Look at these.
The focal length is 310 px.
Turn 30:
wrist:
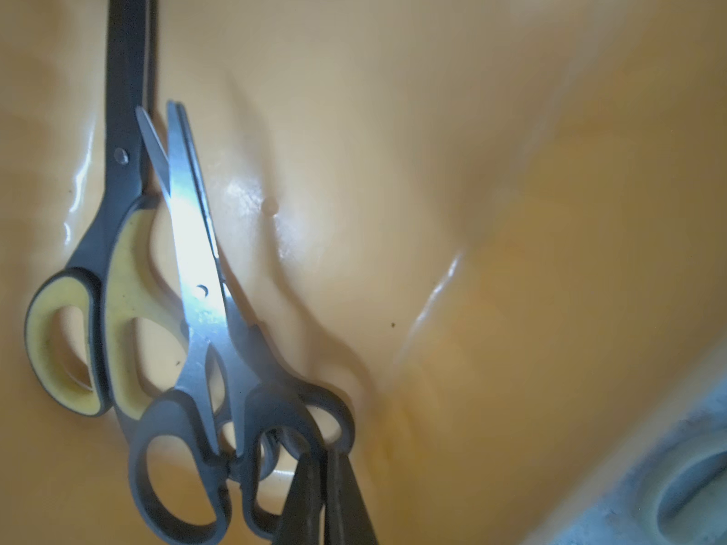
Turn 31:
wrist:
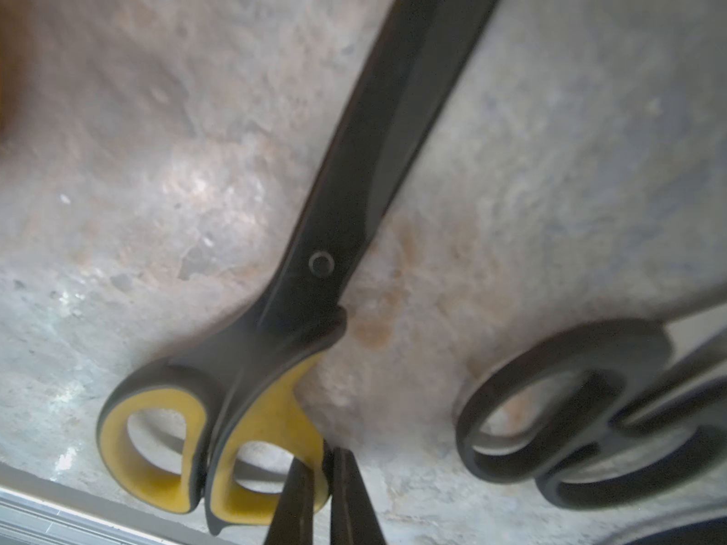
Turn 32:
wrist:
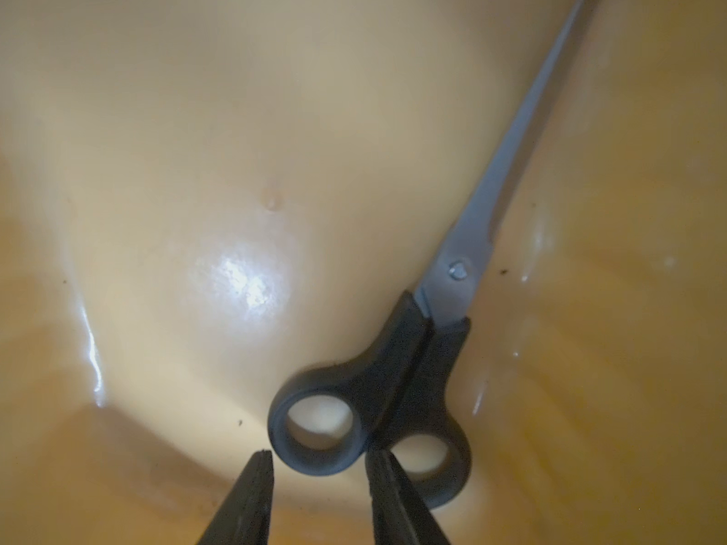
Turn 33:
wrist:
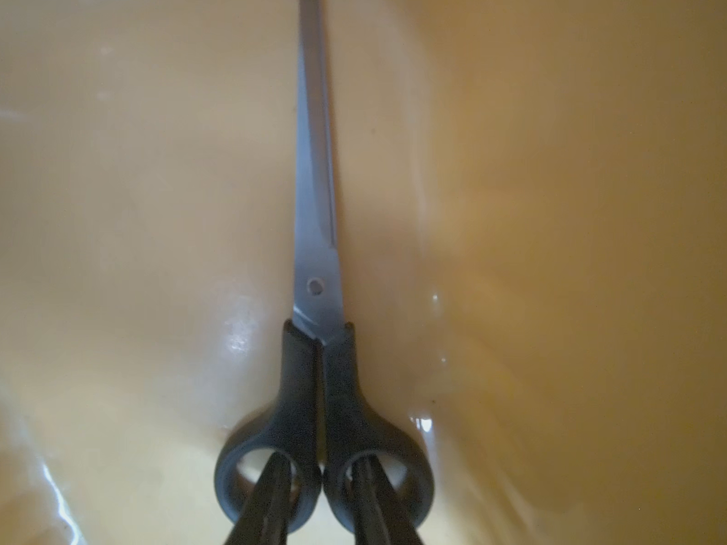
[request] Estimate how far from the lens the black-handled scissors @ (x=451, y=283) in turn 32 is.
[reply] Approx. 9.3 centimetres.
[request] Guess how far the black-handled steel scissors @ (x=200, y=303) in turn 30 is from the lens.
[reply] Approx. 9.4 centimetres.
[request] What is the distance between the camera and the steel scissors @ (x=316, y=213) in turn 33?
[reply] Approx. 8.0 centimetres.
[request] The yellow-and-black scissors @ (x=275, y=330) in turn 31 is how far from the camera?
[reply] Approx. 6.6 centimetres.
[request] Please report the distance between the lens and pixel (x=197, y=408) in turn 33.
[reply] Approx. 9.1 centimetres.
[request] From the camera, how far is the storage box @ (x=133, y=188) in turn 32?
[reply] Approx. 8.1 centimetres.
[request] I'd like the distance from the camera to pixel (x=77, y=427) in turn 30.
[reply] Approx. 12.0 centimetres.
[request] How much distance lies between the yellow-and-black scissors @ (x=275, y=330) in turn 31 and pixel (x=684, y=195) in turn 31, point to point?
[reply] Approx. 7.5 centimetres.
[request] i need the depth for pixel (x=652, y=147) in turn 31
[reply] Approx. 5.3 centimetres.
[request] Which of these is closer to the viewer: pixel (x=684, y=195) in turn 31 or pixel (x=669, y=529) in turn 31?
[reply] Pixel (x=684, y=195) in turn 31.
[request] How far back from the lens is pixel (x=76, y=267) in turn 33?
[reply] Approx. 7.6 centimetres.
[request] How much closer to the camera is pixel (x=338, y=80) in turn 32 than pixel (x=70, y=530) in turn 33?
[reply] 2.5 centimetres.
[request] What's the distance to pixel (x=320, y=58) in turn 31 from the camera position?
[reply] Approx. 4.6 centimetres.
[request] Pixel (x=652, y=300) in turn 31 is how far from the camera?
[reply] Approx. 6.7 centimetres.
